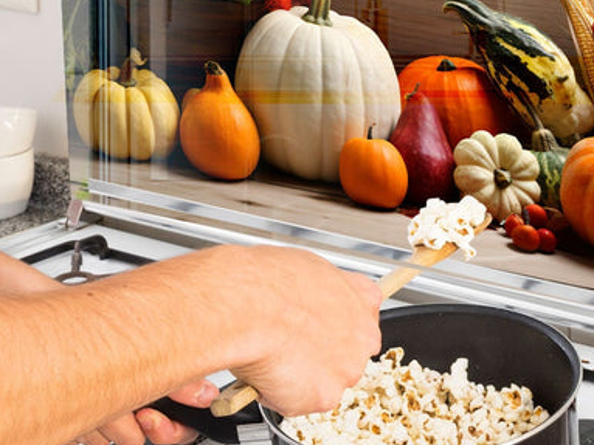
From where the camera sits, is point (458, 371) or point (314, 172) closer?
point (458, 371)

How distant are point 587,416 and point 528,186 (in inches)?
8.2

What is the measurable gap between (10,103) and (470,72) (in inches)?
25.3

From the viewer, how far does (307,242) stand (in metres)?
1.45

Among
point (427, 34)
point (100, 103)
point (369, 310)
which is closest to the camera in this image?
point (369, 310)

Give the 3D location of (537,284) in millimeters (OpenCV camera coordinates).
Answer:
(207, 53, 1309)

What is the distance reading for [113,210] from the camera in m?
1.61

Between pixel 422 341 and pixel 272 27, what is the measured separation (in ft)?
1.33

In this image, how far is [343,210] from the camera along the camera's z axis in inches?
56.0

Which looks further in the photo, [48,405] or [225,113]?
[225,113]

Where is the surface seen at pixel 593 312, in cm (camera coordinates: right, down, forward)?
(25, 8, 129)

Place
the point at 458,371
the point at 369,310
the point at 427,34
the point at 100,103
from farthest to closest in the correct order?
the point at 100,103 → the point at 427,34 → the point at 458,371 → the point at 369,310

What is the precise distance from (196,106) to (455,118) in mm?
299

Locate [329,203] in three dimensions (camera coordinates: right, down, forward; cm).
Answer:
(3, -2, 143)

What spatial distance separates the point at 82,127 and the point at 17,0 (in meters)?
0.18

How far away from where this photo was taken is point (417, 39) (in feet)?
4.37

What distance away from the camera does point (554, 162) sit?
1.28m

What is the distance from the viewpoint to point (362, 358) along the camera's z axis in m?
0.70

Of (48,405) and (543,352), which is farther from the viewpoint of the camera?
(543,352)

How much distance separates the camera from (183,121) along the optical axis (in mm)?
1521

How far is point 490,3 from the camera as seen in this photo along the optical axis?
1.28 meters

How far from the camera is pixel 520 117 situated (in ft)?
4.22

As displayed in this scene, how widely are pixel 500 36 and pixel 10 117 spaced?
612 millimetres
